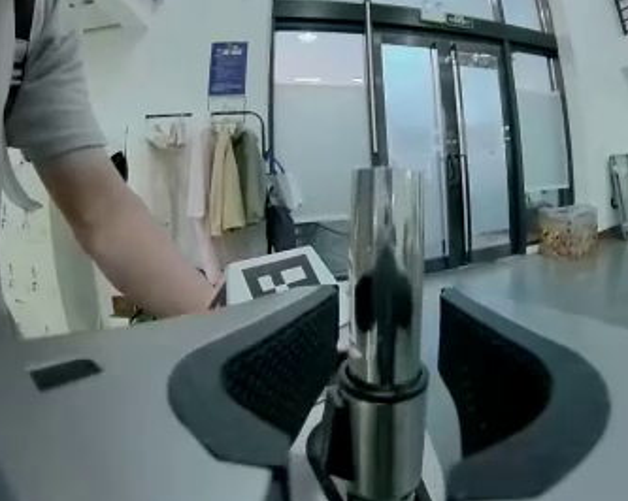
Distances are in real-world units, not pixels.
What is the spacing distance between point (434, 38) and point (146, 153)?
114.38 inches

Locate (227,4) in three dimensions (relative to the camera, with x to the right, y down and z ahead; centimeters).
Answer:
(-86.4, -195.2, 183.9)

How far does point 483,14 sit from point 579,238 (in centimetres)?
290.8

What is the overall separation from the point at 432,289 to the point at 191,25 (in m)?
3.11

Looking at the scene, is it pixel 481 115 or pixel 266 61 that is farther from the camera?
pixel 481 115

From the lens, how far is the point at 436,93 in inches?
94.02

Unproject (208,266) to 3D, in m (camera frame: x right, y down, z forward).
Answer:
(-0.695, 0.123, 1.974)

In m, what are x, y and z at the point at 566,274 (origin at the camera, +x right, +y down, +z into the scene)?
(2.309, 0.402, 2.130)

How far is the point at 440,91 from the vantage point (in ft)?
7.81

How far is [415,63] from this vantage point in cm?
229.6

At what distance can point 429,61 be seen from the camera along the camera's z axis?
7.505 feet

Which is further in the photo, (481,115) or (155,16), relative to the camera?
(481,115)

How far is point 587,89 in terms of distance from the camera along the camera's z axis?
2083 mm

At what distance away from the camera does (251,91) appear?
6.748 feet

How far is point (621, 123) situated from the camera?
2.19 metres

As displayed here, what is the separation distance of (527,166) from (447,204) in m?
1.19

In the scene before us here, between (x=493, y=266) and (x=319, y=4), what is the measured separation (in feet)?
10.66

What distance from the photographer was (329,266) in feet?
9.25

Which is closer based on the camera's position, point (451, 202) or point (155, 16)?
point (155, 16)

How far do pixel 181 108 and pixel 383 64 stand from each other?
1884 mm

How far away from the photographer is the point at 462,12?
2.12m
